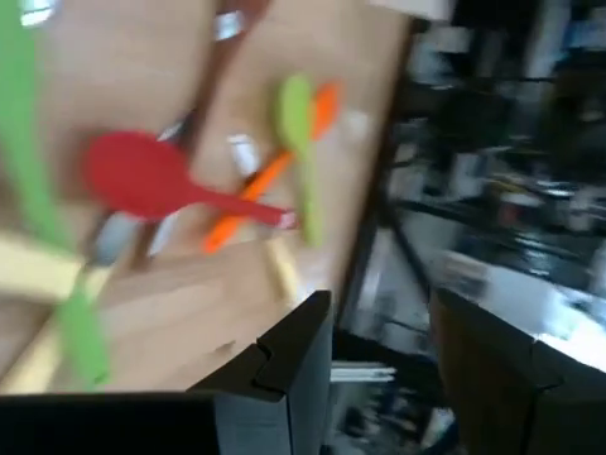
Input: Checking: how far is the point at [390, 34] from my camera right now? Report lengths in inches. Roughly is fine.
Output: I'd estimate 19 inches.
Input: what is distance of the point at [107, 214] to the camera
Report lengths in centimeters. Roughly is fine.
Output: About 22 centimeters from the camera.
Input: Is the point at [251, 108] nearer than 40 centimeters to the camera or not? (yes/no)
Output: yes
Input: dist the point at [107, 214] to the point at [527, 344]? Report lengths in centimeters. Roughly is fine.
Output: It comes to 21 centimeters.
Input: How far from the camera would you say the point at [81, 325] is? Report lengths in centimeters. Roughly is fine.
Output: The point at [81, 325] sits about 20 centimeters away.
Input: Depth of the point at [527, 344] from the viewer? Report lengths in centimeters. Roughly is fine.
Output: It's roughly 7 centimeters from the lens.
